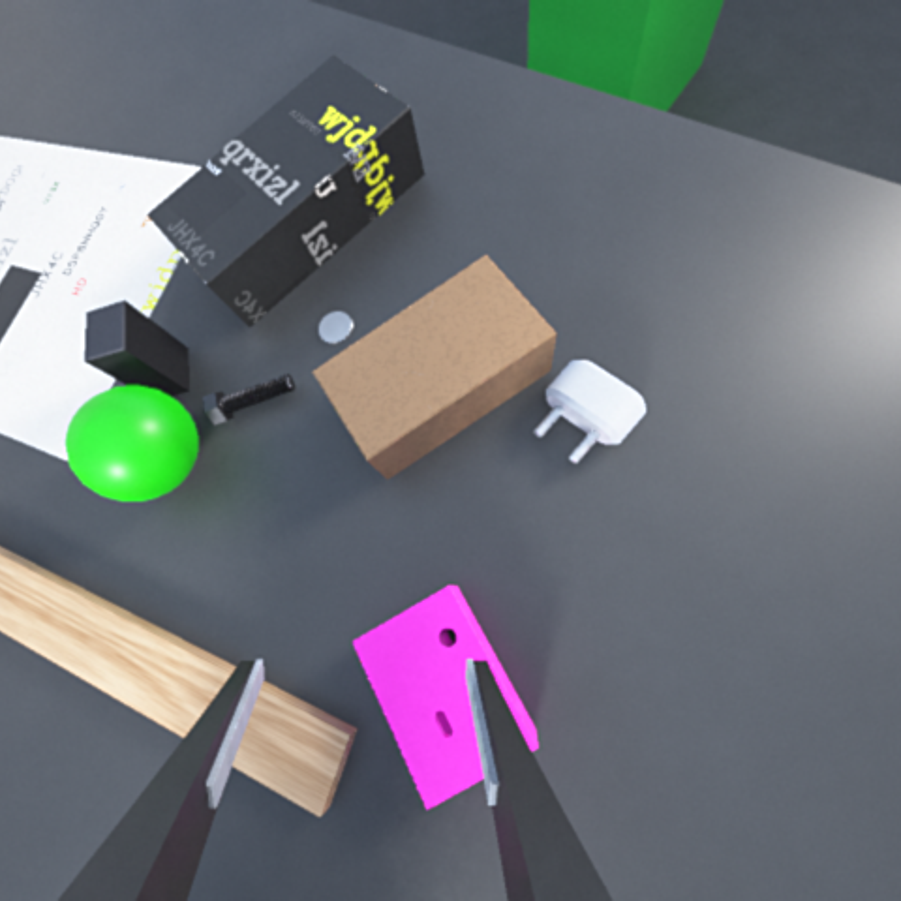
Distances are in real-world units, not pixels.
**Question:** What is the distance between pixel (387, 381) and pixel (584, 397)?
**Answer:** 3.4 inches

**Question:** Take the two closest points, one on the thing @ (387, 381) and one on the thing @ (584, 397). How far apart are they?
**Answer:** 0.3 inches

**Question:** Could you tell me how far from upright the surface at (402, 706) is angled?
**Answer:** 90°

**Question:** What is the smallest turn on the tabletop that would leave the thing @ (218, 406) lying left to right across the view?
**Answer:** 17°

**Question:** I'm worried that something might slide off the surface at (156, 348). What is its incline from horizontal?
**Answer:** 90°

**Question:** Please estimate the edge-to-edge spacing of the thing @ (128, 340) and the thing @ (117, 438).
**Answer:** 0.4 inches

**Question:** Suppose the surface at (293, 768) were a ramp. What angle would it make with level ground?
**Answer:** 0°

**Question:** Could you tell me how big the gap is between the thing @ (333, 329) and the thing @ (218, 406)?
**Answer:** 1.1 inches

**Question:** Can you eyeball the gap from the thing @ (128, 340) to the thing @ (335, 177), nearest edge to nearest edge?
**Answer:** 1.4 inches

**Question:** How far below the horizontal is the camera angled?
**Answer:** 72°

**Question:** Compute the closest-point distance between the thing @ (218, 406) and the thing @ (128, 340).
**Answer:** 0.8 inches

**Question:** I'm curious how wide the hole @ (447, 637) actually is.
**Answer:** 0.3 inches

